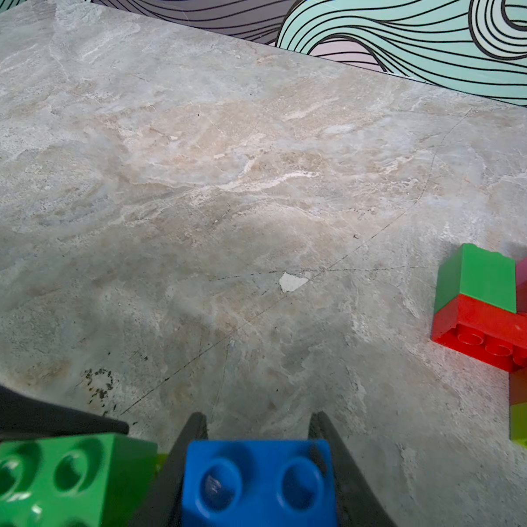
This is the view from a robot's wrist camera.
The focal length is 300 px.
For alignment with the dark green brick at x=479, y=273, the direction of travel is right.
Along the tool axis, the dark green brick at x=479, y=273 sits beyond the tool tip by 0.108 m.
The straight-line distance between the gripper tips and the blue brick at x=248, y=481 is 0.031 m.
